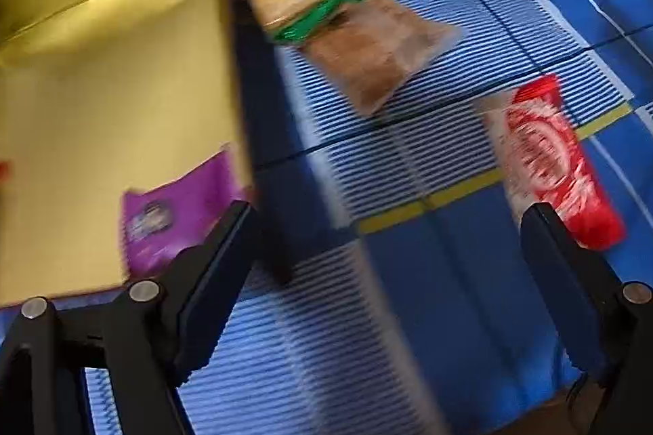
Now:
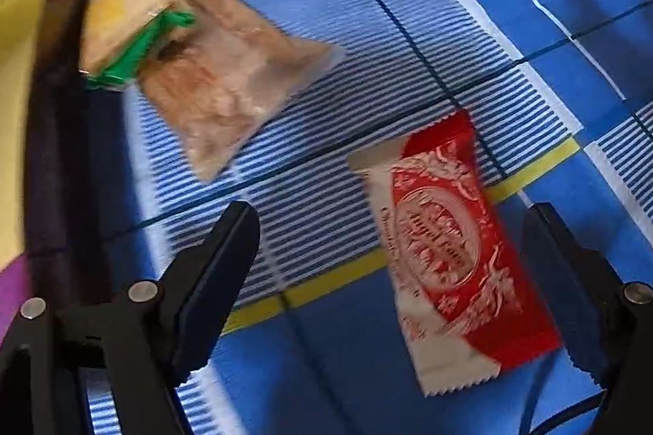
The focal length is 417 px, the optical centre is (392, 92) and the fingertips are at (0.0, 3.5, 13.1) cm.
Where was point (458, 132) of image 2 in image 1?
[550, 89]
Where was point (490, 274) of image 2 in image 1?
[576, 179]
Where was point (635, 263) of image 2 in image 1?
out of view
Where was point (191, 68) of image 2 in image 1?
[353, 35]
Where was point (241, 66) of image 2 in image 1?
[394, 35]
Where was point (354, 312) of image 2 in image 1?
[478, 210]
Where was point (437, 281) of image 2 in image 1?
[541, 183]
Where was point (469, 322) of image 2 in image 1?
[563, 213]
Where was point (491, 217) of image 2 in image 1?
[575, 142]
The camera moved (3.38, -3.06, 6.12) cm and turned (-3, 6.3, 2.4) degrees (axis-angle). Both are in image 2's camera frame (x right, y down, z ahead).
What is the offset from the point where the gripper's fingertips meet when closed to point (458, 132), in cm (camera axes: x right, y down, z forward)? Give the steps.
Same point in image 1: (550, 89)
Lens distortion: small
Corrected for the turn = (550, 89) rotated by (3, -6.3, -2.4) degrees = (499, 62)
Disparity in y = 62 - 132 = -70 px
Pixels from centre = 62 - 92 = -30 px
Depth = (focal length * move down - pixels from centre * move ahead) / disparity = (417 * (-3.06) - (-30) * 6.12) / (-70) = (-1276.02 - (-183.6)) / (-70) = -1092.42 / (-70) = 15.6 cm
Right of the camera = (x - centre x) * depth / focal length = (458 - 392) * 15.6 / 417 = 2.5 cm
Down from the camera = (y - centre y) * depth / focal length = (132 - 92) * 15.6 / 417 = 1.5 cm
Offset = (right, down, depth) - fingertips = (2.5, 1.5, 15.6) - (0.0, 3.5, 13.1) = (2.5, -2.0, 2.5) cm
Between the fingers? no
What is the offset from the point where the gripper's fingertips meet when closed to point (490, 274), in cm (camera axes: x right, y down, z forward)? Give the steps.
Same point in image 1: (576, 179)
Lens distortion: large, but it mostly cancels out here
Corrected for the turn = (576, 179) rotated by (3, -6.3, -2.4) degrees = (525, 147)
Disparity in y = 147 - 274 = -127 px
Pixels from centre = 147 - 92 = 55 px
Depth = (focal length * move down - pixels from centre * move ahead) / disparity = (417 * (-3.06) - 55 * 6.12) / (-127) = (-1276.02 - 336.6) / (-127) = -1612.62 / (-127) = 12.7 cm
Right of the camera ≈ 3.3 cm
Down from the camera ≈ 6.1 cm
Offset = (right, down, depth) - fingertips = (3.3, 6.1, 12.7) - (0.0, 3.5, 13.1) = (3.3, 2.6, -0.4) cm
Between the fingers? no
